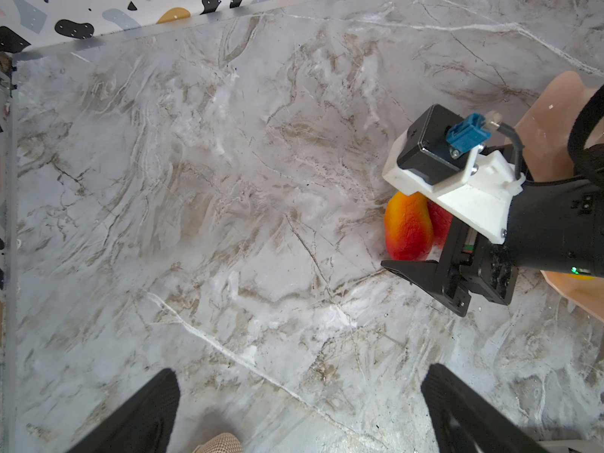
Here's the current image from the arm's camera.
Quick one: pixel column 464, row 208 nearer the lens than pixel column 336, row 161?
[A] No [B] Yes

B

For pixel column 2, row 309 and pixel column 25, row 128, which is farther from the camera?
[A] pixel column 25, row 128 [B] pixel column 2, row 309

A

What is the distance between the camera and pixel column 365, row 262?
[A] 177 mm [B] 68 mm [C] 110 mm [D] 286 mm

D

